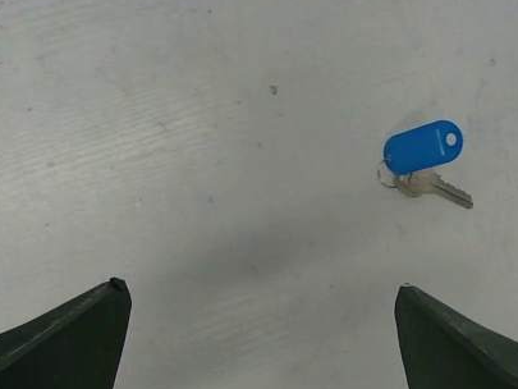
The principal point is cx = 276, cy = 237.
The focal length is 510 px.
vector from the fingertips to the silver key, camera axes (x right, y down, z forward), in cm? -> [8.9, -4.9, 14.4]
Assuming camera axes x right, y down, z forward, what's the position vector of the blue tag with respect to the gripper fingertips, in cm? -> [8.5, -6.5, 11.2]
